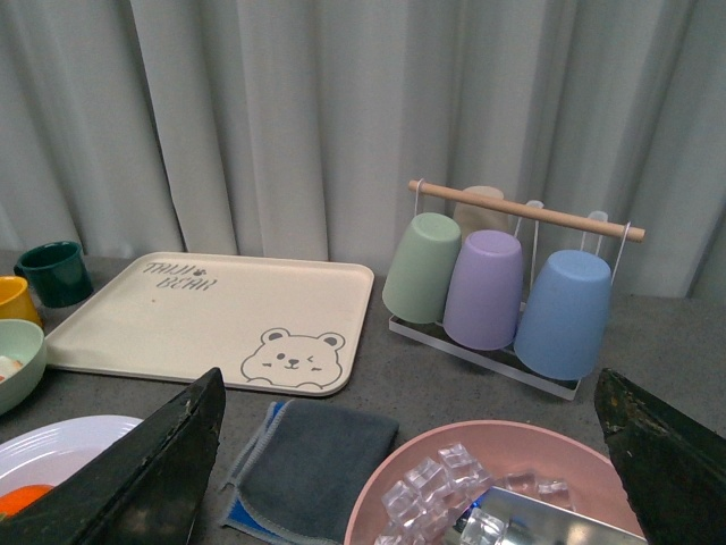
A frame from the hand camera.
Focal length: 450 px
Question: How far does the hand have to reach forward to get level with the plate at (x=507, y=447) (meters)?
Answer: roughly 0.145 meters

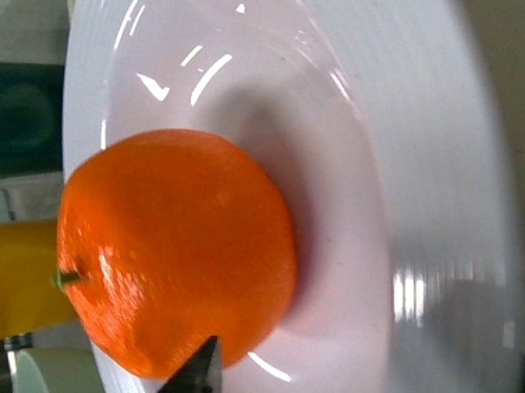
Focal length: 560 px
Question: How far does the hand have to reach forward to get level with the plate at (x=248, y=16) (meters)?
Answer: roughly 0.083 meters

